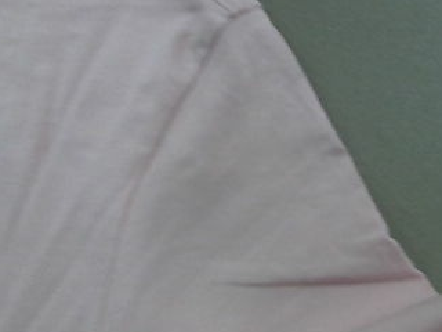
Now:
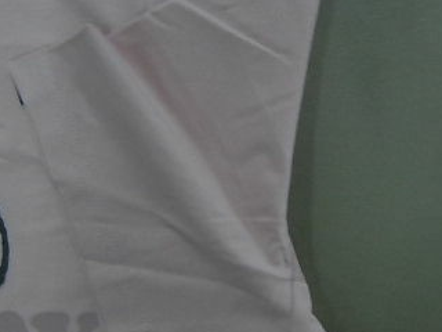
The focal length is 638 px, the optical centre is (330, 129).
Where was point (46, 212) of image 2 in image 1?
out of view
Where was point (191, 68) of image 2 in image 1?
[30, 225]
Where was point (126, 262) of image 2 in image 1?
out of view
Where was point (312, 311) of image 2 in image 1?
out of view
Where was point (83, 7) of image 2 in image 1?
out of view
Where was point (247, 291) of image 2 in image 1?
out of view
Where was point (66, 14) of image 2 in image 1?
out of view
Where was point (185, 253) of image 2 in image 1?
out of view
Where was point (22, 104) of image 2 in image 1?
out of view
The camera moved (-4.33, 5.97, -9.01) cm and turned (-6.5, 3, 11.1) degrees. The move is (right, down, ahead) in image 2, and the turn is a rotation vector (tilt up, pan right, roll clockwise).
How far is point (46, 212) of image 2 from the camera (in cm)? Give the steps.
Match in image 1: out of view, so can't triangulate
Depth by eye: about 31.3 cm
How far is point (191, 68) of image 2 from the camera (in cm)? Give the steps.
Match in image 1: (30, 225)
Lens distortion: small
Without the rotation = (30, 225) rotated by (6.5, -3, -11.1) degrees = (11, 213)
Parallax in x = 11 - 191 = -180 px
Pixels from centre = 11 - 330 = -319 px
Depth = (focal length * move right - pixels from centre * move ahead) / parallax = (638 * (-4.33) - (-319) * (-9.01)) / (-180) = (-2762.54 - 2874.19) / (-180) = -5636.73 / (-180) = 31.3 cm
